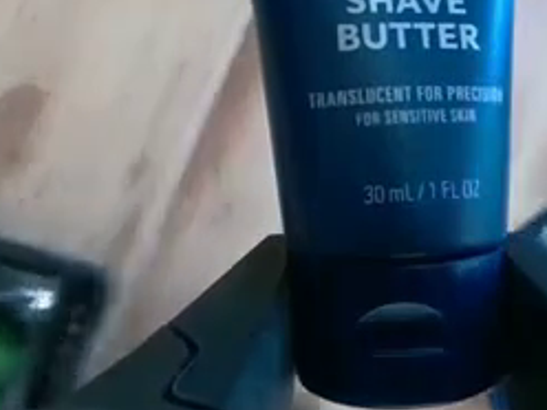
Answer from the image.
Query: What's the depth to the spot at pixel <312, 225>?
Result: roughly 8.8 centimetres
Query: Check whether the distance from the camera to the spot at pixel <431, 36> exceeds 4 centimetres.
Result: yes
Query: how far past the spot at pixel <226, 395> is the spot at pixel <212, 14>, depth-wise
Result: roughly 20.8 centimetres
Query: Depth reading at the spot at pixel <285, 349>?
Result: roughly 8.6 centimetres
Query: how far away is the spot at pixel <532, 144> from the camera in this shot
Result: roughly 30.0 centimetres
